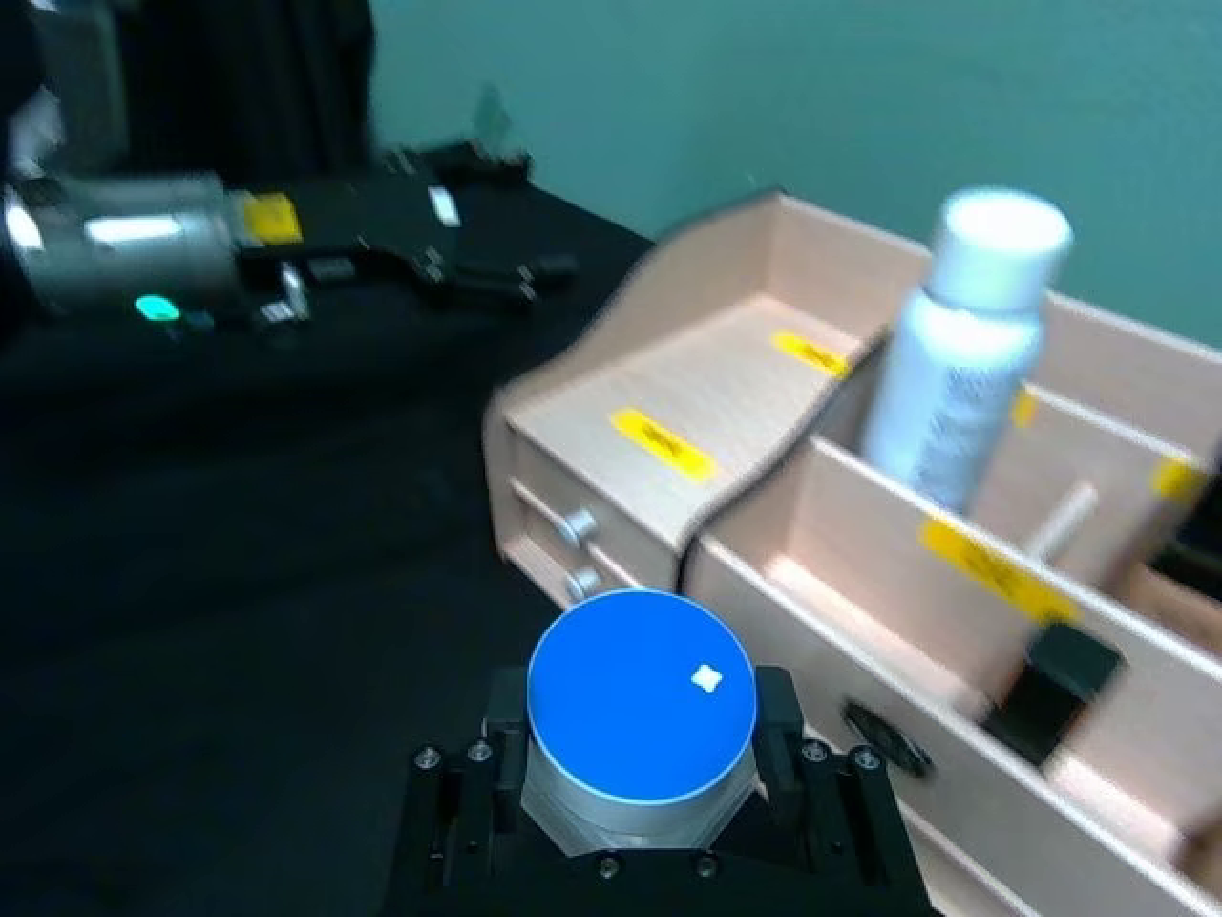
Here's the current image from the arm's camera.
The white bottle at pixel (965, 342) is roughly 0.043 m across.
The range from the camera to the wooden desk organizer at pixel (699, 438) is 0.310 m.
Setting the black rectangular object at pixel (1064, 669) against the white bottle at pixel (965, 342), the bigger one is the white bottle.
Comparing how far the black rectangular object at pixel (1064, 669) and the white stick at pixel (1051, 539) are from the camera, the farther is the white stick.
